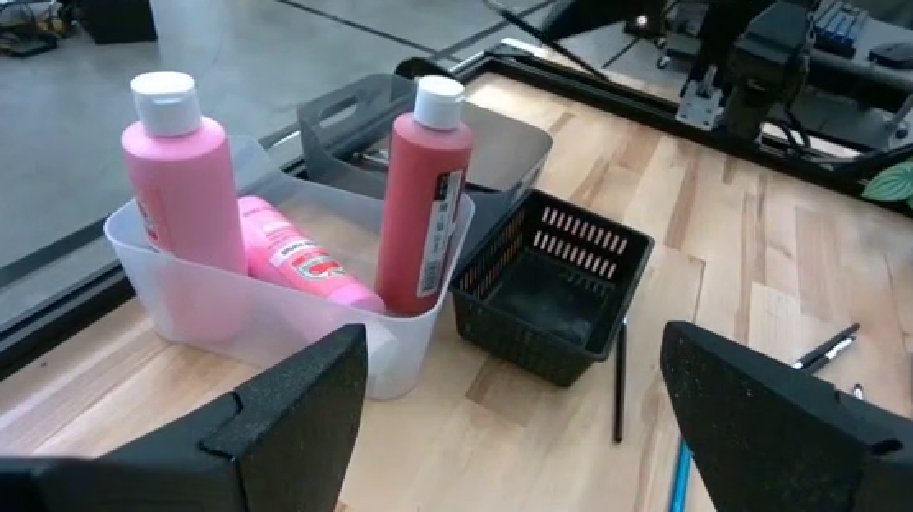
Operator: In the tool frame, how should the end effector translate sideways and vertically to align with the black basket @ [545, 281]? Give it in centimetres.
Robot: Shift 5.4 centimetres to the right and 12.1 centimetres down.
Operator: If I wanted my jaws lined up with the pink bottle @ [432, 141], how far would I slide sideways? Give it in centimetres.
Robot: Best guess: 3.1 centimetres to the left.
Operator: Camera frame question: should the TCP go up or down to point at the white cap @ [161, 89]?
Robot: Nudge it up.
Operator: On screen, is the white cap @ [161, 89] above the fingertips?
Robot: Yes.
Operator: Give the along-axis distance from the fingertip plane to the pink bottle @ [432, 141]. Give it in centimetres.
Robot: 21.3 centimetres along the approach axis.
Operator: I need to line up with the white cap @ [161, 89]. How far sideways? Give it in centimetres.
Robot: Looks like 15.4 centimetres to the left.
